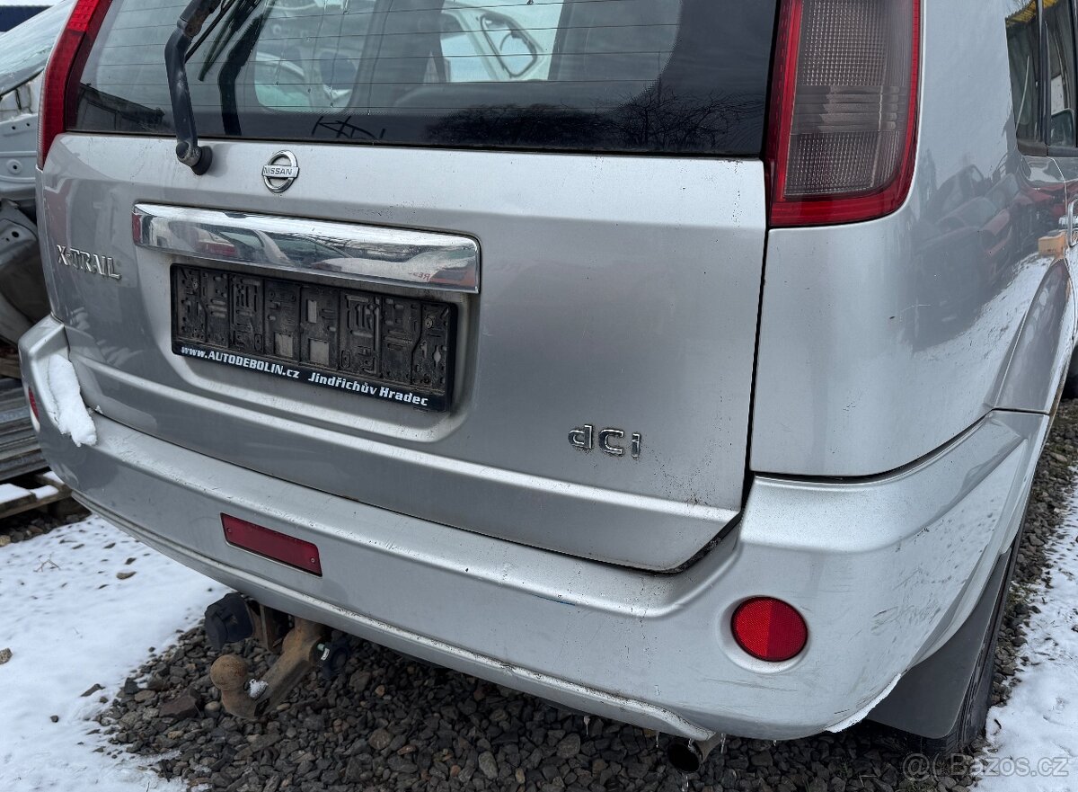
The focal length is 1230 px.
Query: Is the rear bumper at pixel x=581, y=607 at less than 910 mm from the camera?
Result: No
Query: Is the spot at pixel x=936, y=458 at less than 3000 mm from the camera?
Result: Yes
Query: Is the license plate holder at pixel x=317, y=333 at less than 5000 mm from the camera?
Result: Yes
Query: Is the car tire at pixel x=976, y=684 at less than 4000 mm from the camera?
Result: Yes
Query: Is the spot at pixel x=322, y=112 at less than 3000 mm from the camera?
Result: Yes
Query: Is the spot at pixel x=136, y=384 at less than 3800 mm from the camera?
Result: Yes
